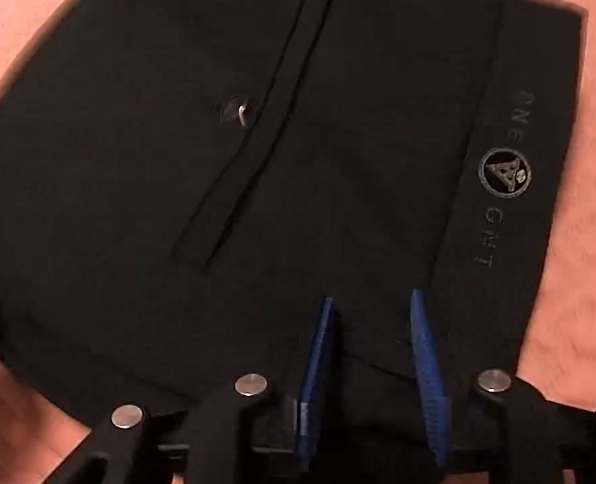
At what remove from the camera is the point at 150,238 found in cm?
18.4

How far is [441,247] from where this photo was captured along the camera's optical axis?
15.4 cm

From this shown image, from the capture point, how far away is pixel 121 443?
7.8 cm

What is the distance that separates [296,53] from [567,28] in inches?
6.25

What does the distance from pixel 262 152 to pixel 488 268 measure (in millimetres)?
110

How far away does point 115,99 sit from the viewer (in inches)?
8.84

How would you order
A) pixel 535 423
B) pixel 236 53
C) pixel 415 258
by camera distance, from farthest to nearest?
1. pixel 236 53
2. pixel 415 258
3. pixel 535 423

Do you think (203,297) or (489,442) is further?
(203,297)

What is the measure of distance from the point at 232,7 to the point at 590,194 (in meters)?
0.23

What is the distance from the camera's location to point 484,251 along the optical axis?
0.15 m

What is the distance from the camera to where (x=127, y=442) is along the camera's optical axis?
0.08m

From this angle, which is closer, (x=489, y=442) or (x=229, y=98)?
(x=489, y=442)

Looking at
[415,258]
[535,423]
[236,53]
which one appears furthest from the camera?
[236,53]

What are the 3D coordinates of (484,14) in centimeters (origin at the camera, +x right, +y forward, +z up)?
(10.2, 19.2, 12.8)

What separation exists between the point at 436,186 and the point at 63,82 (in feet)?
0.85

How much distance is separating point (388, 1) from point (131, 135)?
0.17m

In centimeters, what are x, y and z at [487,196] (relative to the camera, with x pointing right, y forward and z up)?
(7.7, 15.6, 1.8)

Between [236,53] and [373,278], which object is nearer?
[373,278]

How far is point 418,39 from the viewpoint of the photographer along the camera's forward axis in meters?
0.19

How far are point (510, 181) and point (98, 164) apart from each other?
0.675ft

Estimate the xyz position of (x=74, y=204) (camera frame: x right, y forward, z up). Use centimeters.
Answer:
(-12.2, 20.2, 1.7)

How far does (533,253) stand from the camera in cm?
14.6

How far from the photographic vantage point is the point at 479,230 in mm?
153
